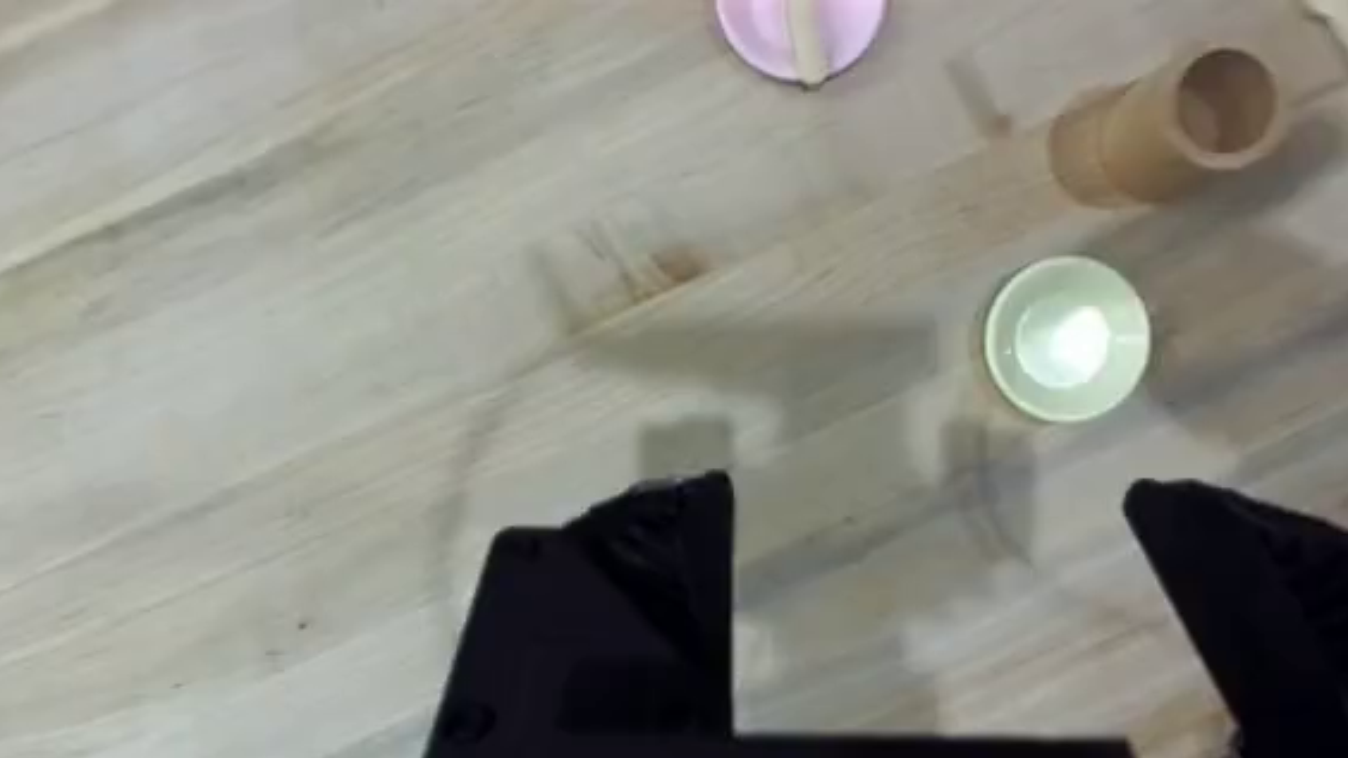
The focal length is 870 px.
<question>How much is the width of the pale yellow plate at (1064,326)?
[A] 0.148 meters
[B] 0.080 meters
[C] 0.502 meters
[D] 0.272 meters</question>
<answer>B</answer>
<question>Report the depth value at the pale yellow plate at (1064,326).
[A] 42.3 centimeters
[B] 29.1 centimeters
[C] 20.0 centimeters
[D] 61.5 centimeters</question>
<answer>A</answer>
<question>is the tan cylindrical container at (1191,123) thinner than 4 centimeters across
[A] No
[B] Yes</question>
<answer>A</answer>
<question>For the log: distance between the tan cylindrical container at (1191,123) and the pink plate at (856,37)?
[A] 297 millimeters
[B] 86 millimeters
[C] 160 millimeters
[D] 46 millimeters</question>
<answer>C</answer>
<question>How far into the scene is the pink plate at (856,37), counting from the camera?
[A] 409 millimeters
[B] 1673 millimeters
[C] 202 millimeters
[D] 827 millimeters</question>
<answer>A</answer>
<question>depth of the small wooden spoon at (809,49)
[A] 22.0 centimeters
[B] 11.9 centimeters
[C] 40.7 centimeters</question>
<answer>C</answer>
